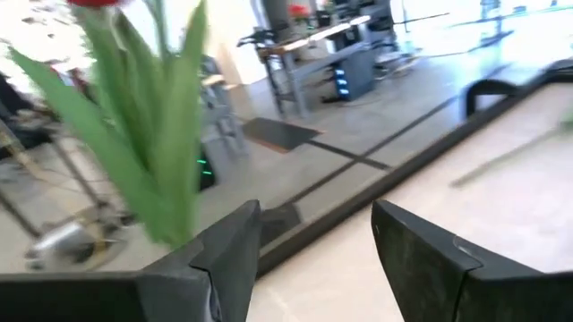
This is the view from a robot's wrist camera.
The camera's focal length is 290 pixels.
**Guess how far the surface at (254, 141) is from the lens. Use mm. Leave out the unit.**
3323

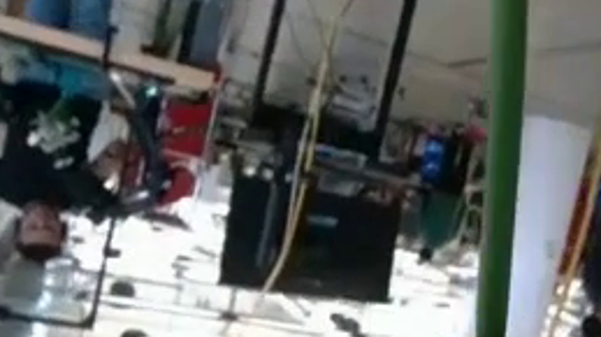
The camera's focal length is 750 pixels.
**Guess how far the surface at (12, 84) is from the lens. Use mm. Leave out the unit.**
2864

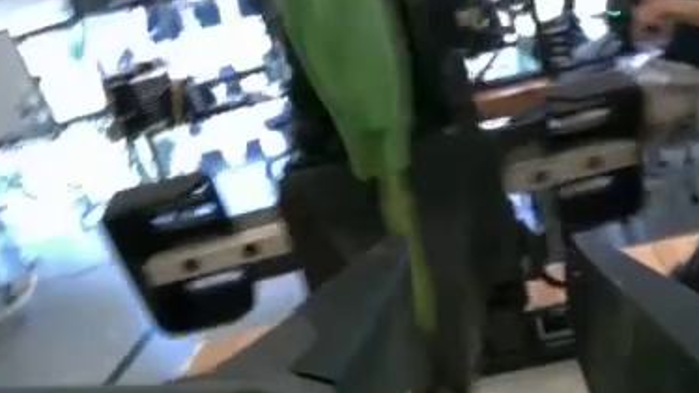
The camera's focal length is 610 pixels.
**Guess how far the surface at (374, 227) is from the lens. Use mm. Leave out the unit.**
182

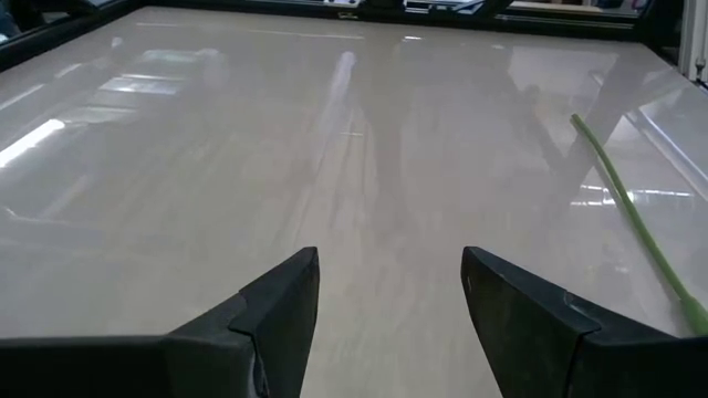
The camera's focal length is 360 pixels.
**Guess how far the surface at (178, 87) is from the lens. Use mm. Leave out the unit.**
345

